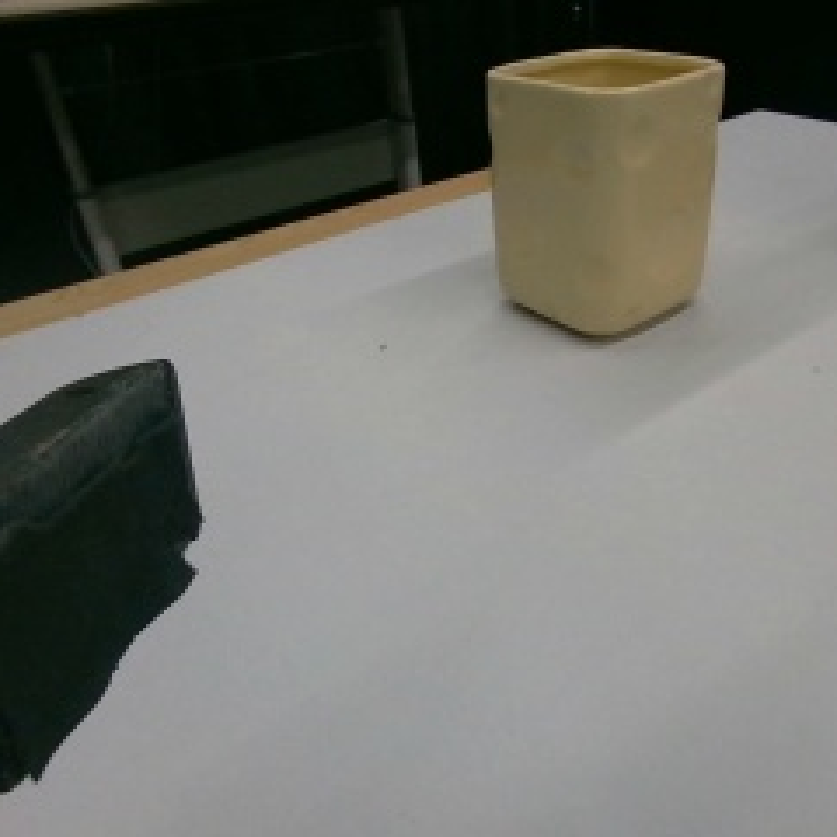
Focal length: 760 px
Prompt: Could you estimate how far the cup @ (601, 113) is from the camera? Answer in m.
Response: Roughly 0.288 metres.

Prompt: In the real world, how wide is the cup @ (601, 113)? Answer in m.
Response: Around 0.096 metres across.

